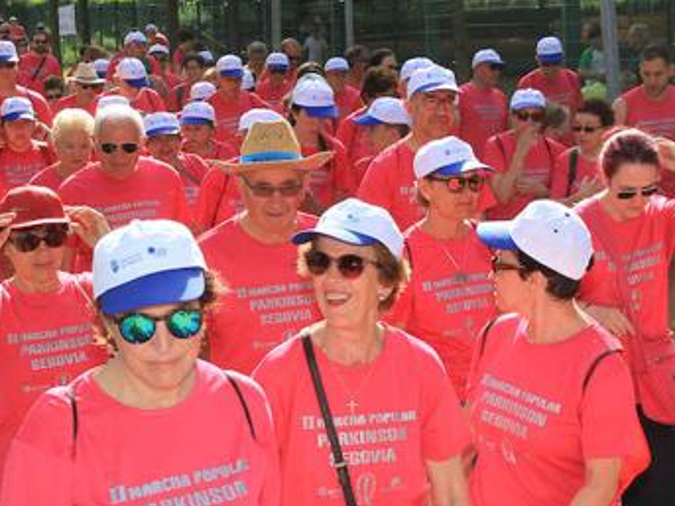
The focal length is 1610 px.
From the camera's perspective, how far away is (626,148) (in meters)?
6.00

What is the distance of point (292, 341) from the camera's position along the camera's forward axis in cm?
440

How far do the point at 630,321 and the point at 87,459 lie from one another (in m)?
3.25

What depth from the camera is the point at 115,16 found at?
48292 millimetres

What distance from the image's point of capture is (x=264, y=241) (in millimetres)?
5764

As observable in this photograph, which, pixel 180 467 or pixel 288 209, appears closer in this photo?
pixel 180 467

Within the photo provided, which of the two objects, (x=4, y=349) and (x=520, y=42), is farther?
(x=520, y=42)

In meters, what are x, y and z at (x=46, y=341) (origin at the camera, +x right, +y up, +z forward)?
(-1.04, -0.32, 5.78)

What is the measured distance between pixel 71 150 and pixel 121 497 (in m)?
5.24

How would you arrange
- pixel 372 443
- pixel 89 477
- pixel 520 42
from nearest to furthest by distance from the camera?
pixel 89 477, pixel 372 443, pixel 520 42

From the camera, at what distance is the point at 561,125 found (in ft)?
33.6

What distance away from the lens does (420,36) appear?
29748 mm

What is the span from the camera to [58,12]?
4295 centimetres

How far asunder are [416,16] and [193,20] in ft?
34.2

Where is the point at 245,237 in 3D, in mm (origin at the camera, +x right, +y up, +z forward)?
(-331, 56, 5784)

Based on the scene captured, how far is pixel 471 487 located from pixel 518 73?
22.1 meters

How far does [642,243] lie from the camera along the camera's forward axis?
6.16 meters

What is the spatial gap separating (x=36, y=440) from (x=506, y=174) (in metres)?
5.79

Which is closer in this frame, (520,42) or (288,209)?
(288,209)

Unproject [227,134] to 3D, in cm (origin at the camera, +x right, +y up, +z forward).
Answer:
(-89, 95, 1307)

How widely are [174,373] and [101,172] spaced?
15.0 ft

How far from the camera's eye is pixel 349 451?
4.27 meters

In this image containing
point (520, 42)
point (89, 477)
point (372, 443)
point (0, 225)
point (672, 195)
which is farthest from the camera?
point (520, 42)
